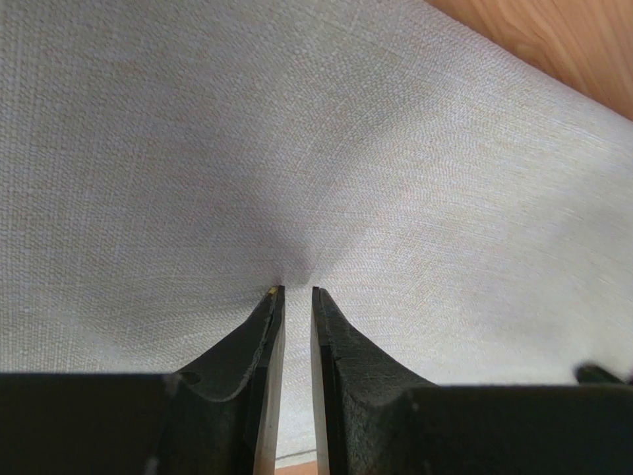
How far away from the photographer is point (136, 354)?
14.0 cm

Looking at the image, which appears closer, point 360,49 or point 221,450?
point 221,450

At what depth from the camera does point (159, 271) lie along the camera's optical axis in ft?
0.403

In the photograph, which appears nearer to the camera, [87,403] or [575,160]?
[87,403]

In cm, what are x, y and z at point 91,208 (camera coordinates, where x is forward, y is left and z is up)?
(10.1, 5.4, 0.7)

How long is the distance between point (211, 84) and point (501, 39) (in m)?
0.091

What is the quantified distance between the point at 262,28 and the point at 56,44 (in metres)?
0.042

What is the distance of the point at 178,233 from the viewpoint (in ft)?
0.388

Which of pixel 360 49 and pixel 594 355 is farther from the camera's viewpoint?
pixel 594 355

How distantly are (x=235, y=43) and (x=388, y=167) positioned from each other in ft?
0.213

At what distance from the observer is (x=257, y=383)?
2.75 inches

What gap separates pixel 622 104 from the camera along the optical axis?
7.78 inches

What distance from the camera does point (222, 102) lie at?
10.1 centimetres

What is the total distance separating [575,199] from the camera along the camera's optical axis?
19.8 centimetres

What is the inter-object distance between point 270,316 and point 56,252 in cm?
5.5

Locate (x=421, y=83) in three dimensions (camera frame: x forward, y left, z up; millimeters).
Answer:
(125, -30, 45)

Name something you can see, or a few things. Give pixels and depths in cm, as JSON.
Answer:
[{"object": "napkin", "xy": [169, 148], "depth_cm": 10.2}]

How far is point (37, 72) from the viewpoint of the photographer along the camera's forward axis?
8.0cm
